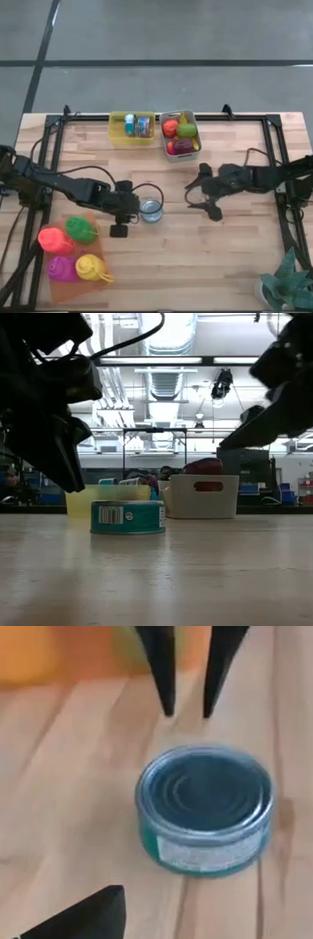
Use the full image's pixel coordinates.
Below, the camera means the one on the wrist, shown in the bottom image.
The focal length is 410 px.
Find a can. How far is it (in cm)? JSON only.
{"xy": [202, 812], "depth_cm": 23.6}
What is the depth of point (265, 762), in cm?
31.3
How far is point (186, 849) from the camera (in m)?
0.228
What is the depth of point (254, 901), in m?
0.233
